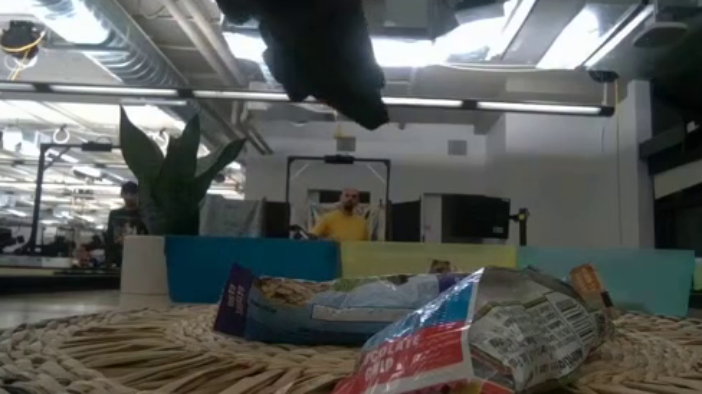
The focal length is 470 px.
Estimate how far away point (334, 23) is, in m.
0.185
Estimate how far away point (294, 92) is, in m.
0.290
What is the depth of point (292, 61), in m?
0.233
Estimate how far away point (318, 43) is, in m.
0.185
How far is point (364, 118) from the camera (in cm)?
21.7
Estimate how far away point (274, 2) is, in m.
0.182
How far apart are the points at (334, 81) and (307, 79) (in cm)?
1.4
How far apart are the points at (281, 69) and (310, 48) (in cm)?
5.9
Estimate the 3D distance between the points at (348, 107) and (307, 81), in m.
0.027
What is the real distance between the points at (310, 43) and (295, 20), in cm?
1.0
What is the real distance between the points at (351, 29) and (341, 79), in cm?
1.9
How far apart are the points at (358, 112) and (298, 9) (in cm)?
5.2
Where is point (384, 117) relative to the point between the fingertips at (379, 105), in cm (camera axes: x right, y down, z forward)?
0.3, 0.2, 1.3
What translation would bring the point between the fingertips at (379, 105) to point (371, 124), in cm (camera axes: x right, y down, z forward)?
-0.3, 0.5, 1.3
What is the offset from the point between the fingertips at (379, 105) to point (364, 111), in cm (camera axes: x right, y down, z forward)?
-0.7, -0.1, 1.5
